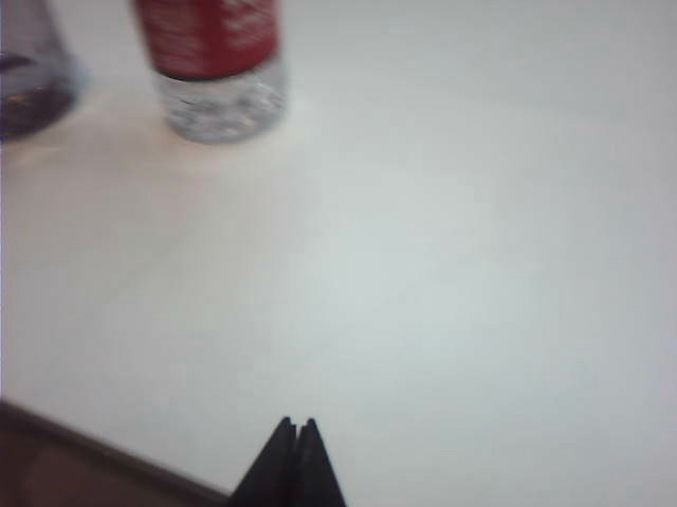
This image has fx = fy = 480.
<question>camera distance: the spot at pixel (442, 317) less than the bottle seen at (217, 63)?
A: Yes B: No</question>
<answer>A</answer>
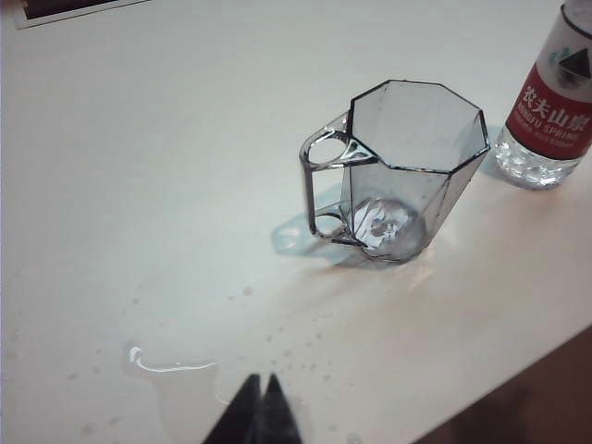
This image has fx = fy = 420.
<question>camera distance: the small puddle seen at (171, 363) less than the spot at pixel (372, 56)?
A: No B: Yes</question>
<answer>B</answer>
